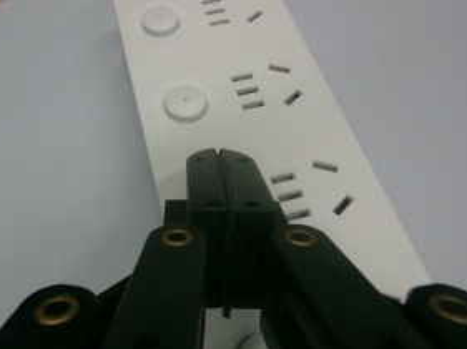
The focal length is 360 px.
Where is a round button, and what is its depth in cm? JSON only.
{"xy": [186, 100], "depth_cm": 12.4}
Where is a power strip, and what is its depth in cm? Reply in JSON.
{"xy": [233, 93], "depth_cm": 12.7}
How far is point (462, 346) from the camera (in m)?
0.052
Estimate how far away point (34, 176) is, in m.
0.152
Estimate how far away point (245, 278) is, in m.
0.082
